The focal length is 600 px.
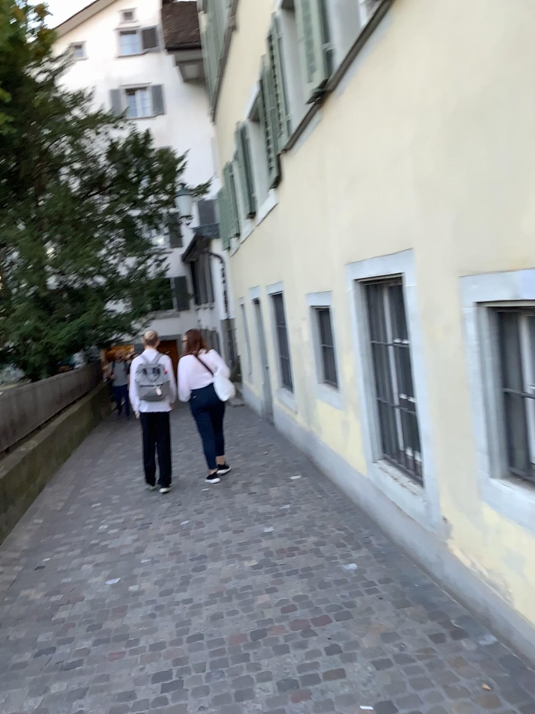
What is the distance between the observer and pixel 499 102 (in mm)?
2206

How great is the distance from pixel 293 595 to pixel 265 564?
55 centimetres

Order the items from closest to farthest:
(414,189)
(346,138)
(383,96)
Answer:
(414,189), (383,96), (346,138)

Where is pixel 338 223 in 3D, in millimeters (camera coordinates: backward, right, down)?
(-4478, 532, -1001)

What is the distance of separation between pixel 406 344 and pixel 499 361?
1.14m

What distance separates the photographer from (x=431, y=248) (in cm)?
293

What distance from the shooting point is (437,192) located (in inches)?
110

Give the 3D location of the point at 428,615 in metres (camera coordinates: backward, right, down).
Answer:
(-3.00, 0.80, 1.28)

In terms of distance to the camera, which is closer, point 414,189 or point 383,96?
point 414,189

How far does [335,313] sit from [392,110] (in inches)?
78.8

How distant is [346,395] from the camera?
490 cm

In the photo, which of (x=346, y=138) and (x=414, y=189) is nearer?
(x=414, y=189)

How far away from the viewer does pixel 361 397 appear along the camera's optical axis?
4.52 meters

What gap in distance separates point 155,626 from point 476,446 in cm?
200

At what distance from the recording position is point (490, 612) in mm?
2765

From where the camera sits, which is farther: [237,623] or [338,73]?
[338,73]

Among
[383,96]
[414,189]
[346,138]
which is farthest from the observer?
[346,138]

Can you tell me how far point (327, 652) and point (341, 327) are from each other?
261 centimetres

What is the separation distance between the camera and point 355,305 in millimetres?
4468

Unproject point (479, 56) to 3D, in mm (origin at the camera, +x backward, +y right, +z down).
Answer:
(-2309, 822, -1163)

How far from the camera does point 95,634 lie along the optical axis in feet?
10.9

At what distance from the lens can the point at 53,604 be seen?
12.6 ft

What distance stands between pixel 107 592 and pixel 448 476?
7.56 ft
